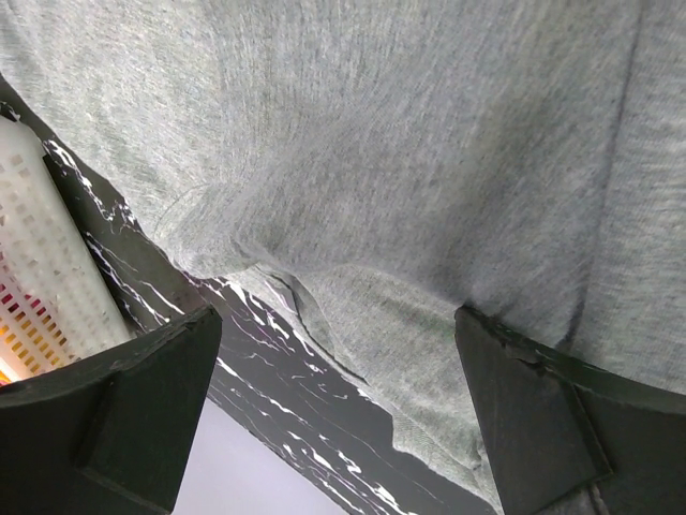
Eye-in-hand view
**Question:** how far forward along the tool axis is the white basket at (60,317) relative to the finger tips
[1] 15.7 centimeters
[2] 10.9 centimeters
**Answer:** [2] 10.9 centimeters

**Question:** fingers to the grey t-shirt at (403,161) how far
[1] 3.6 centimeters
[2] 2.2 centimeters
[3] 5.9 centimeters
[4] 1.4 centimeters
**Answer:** [3] 5.9 centimeters

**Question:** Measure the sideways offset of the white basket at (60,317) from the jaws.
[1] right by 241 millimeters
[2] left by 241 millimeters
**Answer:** [2] left by 241 millimeters

